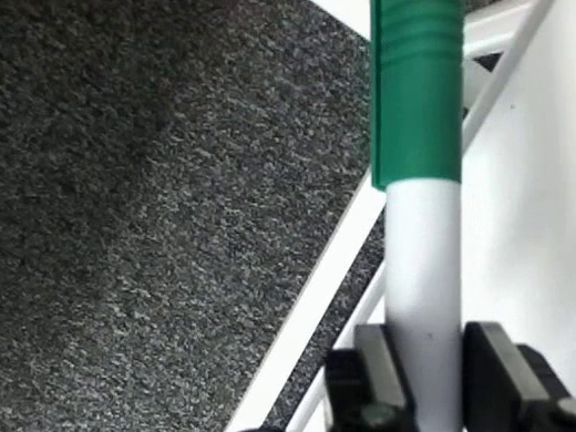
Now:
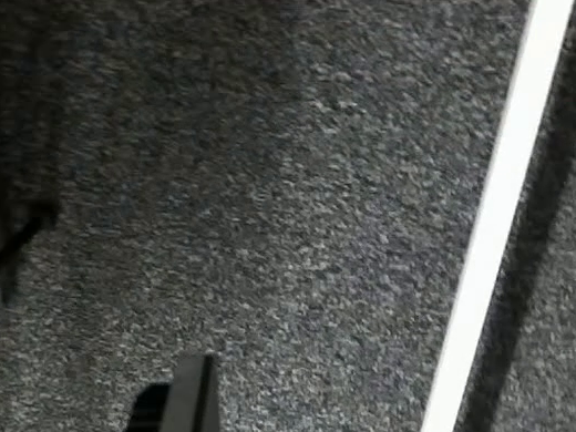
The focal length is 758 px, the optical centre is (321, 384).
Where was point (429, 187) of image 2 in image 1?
[194, 404]
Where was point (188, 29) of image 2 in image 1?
[14, 211]
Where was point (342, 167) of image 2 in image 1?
[122, 366]
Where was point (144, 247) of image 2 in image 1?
out of view
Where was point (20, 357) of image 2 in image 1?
out of view
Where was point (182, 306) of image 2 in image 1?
out of view
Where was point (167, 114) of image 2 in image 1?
out of view
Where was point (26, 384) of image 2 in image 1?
out of view
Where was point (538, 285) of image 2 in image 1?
out of view
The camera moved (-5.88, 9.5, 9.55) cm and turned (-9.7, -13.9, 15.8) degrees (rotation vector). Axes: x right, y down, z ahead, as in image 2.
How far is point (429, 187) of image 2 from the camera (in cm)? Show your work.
Same point in image 1: (194, 404)
Lens distortion: small
With the camera's turn undone = (194, 404) rotated by (9.7, 13.9, -15.8) degrees = (370, 285)
Shift in y = 285 - 187 = 98 px
Pixels from centre = 285 - 384 = -99 px
Depth = (focal length * move down - pixels from centre * move ahead) / shift = (758 * 9.5 - (-99) * 9.55) / 98 = (7201 - (-945.45)) / 98 = 8146.45 / 98 = 83.1 cm
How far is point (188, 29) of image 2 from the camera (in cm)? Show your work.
Same point in image 1: (14, 211)
Lens distortion: small
With the camera's turn undone = (14, 211) rotated by (9.7, 13.9, -15.8) degrees = (151, 154)
Shift in y = 154 - 29 = 125 px
Pixels from centre = 154 - 384 = -230 px
Depth = (focal length * move down - pixels from centre * move ahead) / shift = (758 * 9.5 - (-230) * 9.55) / 125 = (7201 - (-2196.5)) / 125 = 9397.5 / 125 = 75.2 cm
